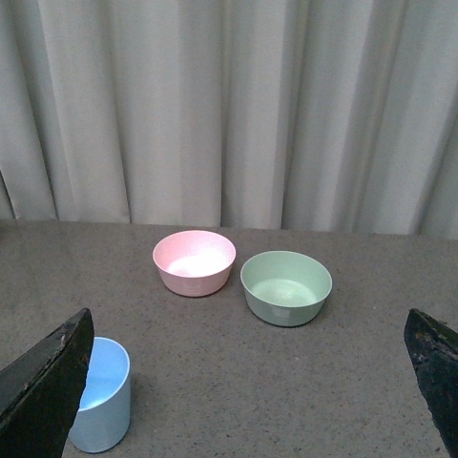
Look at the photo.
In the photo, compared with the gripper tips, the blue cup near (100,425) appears lower.
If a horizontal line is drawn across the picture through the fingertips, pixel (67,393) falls below it.
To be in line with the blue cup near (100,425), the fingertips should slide 10.1 centimeters left.
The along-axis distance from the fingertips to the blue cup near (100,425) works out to 11.9 centimeters.
